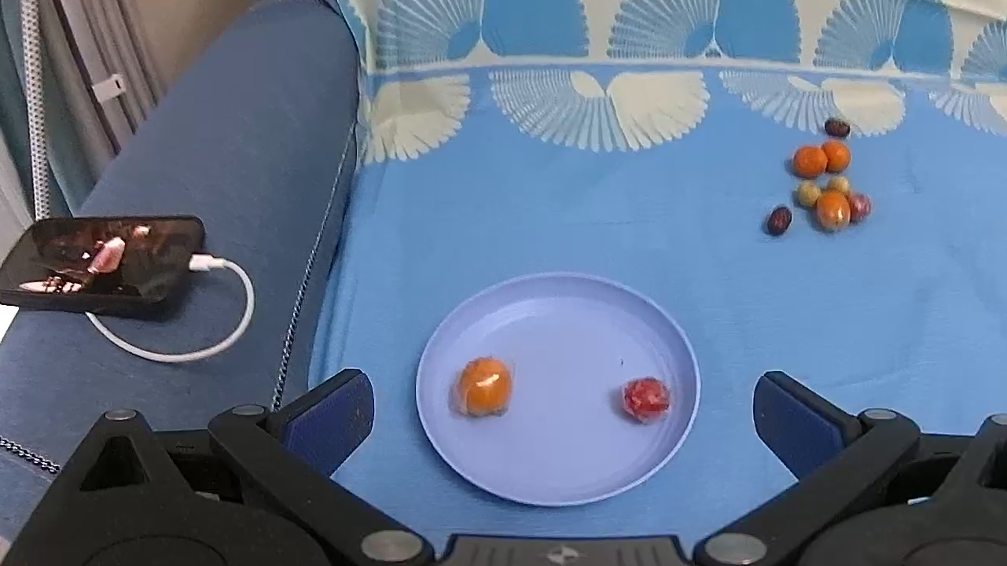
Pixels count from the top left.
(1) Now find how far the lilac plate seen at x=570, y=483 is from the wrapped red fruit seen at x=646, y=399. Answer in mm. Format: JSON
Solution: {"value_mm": 77}
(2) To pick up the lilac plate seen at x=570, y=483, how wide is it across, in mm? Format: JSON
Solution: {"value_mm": 202}
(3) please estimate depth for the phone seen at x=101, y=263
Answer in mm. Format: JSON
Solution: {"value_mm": 275}
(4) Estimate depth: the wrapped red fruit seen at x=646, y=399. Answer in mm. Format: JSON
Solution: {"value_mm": 386}
